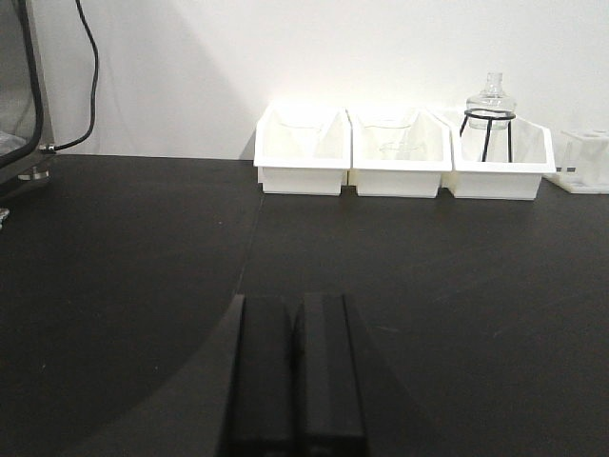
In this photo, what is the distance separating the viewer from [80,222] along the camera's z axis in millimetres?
662

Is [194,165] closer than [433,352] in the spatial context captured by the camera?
No

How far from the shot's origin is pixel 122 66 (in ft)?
3.029

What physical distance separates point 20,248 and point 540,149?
77.0 cm

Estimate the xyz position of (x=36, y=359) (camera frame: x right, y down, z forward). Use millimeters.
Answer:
(-216, 124, 393)

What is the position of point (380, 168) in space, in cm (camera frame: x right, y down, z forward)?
(12.9, -6.3, 74.3)

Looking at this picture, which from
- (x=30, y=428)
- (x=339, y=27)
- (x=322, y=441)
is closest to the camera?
(x=322, y=441)

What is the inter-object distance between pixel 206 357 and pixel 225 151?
3.018 feet

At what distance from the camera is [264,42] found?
900mm

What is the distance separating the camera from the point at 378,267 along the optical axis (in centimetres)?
55.8

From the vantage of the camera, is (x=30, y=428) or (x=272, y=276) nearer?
(x=30, y=428)

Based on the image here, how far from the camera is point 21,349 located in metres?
0.405

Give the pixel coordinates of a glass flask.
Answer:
[492,95]

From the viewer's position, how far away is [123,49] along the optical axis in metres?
0.911

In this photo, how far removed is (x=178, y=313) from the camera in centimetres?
46.0

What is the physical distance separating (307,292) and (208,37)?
60.2 cm

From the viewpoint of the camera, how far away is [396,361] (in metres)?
0.404

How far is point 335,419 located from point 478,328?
1.367 ft
